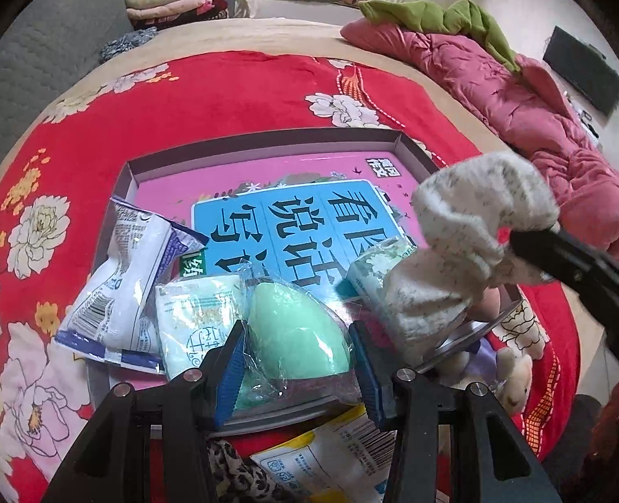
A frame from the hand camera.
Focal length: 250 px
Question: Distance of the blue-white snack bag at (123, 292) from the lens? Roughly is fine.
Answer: I'd say 10 cm.

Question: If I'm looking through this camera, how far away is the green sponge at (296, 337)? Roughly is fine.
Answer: Roughly 10 cm.

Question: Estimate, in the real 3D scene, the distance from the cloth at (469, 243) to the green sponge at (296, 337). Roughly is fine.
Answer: 8 cm or so.

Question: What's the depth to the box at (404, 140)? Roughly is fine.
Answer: 26 cm, roughly.

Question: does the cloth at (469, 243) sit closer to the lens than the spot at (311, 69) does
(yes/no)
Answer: yes

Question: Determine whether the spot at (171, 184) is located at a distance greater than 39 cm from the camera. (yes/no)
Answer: no

